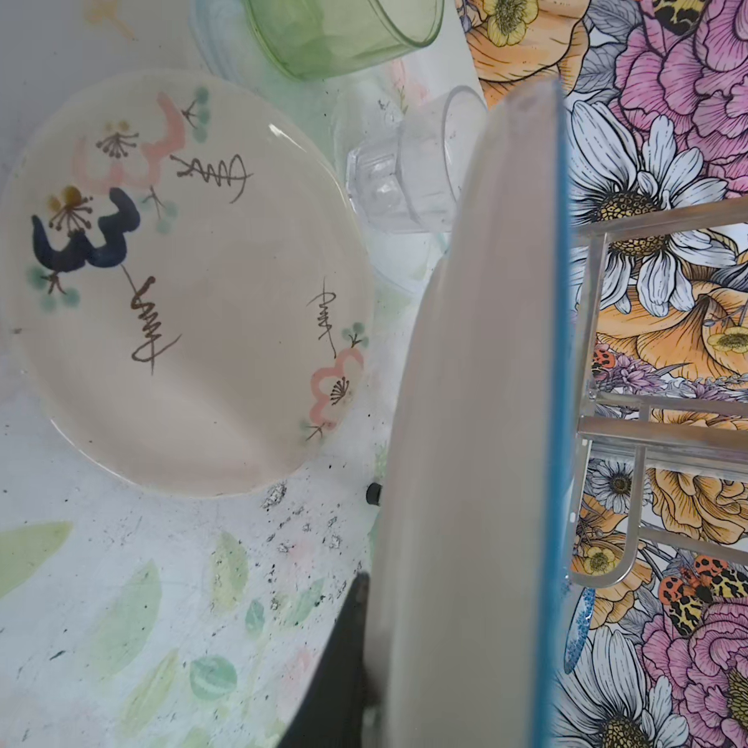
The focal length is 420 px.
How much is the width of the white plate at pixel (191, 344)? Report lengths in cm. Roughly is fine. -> ~19 cm.
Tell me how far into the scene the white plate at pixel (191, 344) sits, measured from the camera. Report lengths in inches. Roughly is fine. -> ~9 in.
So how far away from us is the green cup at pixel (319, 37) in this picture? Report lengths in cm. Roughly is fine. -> ~22 cm.
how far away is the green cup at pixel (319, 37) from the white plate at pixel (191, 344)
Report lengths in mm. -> ~167 mm.
